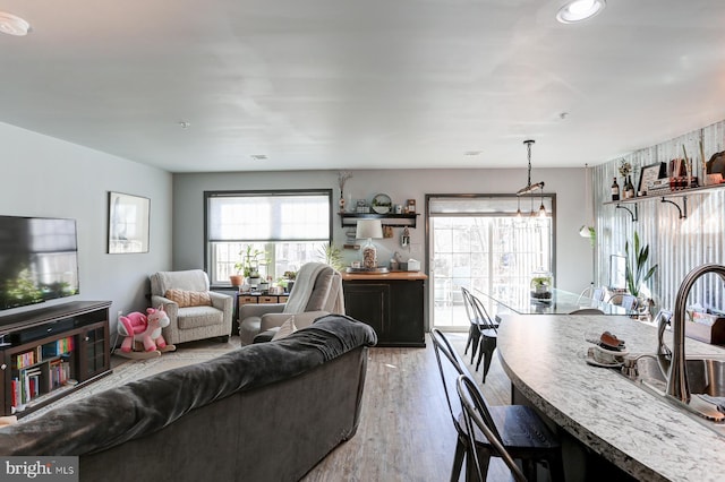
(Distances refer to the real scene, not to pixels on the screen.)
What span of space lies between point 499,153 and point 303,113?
8.55ft

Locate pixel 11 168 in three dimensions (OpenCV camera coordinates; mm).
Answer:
(-3197, -666, 3574)

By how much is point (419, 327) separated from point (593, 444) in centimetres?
413

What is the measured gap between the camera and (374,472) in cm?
233

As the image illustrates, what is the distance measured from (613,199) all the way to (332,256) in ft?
12.0

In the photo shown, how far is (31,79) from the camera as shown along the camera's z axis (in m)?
2.53

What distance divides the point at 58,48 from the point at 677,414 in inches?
123

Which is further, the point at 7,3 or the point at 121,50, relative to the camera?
the point at 121,50

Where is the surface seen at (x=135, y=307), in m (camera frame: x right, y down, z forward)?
(-3.05, 0.89, 5.27)

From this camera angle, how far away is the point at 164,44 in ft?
6.85

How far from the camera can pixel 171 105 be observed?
9.93 ft

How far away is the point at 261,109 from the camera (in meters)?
3.13

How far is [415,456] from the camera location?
8.21 ft

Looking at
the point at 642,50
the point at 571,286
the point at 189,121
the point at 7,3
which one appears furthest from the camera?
the point at 571,286

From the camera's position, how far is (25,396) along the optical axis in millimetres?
3232

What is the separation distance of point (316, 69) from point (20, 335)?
317cm

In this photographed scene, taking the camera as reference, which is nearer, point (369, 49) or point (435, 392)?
point (369, 49)

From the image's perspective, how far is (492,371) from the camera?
4098 millimetres

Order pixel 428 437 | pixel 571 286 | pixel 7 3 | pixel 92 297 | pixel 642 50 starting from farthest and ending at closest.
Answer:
pixel 571 286 > pixel 92 297 > pixel 428 437 > pixel 642 50 > pixel 7 3

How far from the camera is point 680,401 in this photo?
1.21 m

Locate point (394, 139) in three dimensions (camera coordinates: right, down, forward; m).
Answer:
(0.34, -1.05, 4.07)

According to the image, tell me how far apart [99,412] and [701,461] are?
162 centimetres

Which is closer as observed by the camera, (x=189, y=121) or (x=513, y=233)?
(x=189, y=121)
